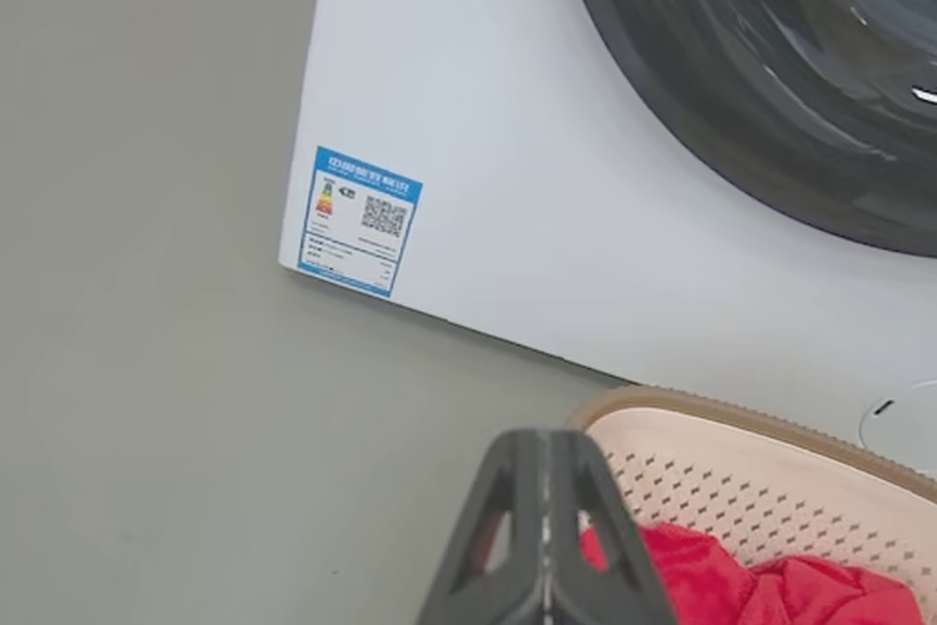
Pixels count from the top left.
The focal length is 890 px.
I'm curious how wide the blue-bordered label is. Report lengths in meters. 0.080 metres
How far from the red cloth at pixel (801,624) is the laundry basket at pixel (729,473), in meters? 0.105 metres
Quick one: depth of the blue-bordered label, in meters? 0.666 metres
